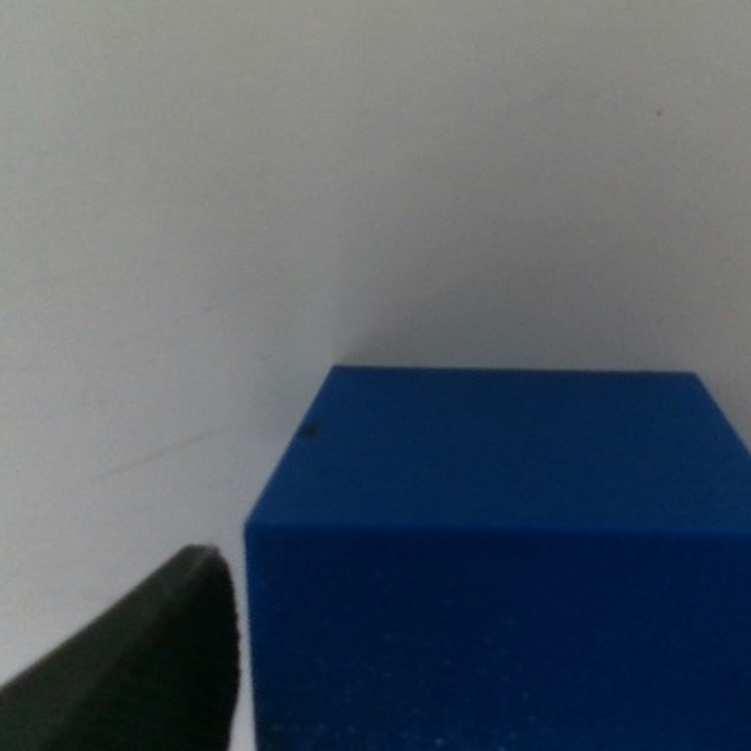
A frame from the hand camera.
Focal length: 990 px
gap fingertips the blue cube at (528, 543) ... 1.1 in
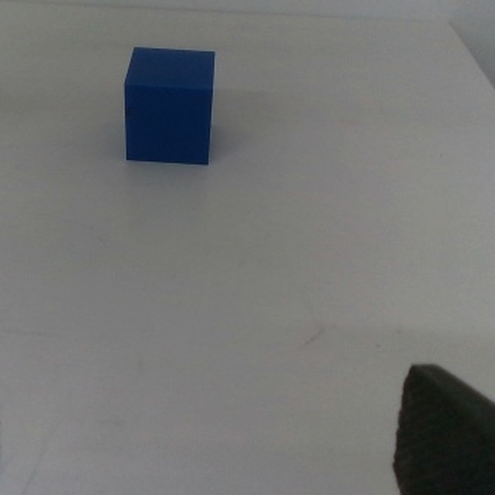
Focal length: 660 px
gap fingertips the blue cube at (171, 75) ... 11.8 in
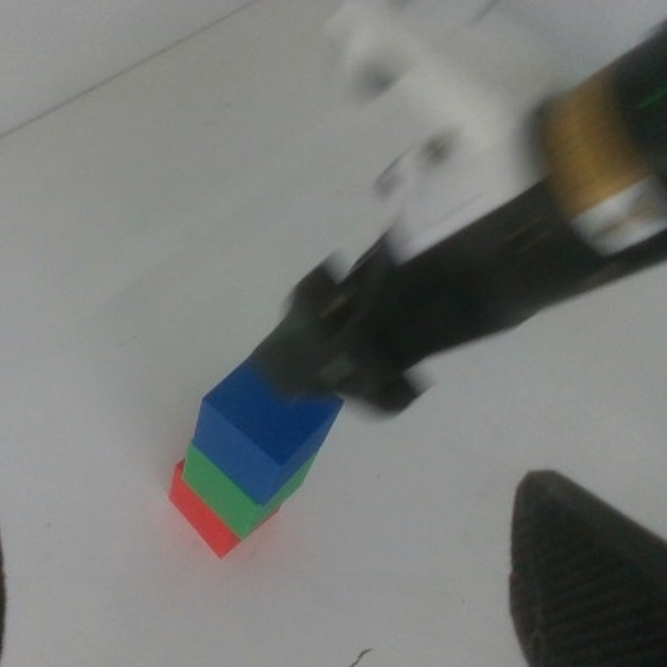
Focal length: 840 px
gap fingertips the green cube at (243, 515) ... 13.1 in
